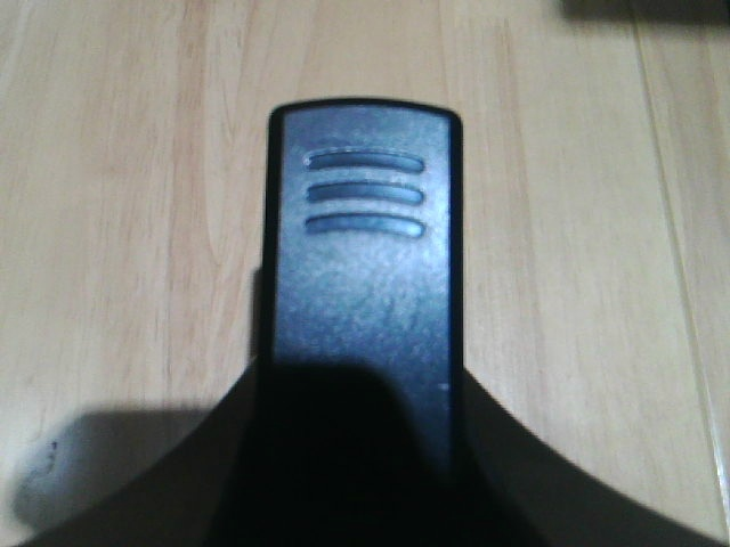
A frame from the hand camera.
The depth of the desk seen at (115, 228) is 18.1 cm.
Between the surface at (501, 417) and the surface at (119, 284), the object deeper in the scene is the surface at (119, 284).
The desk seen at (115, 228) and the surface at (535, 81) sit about 15.1 cm from each other.
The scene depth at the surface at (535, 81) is 20.1 cm.
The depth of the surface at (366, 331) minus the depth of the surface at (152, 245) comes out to -9.9 cm.
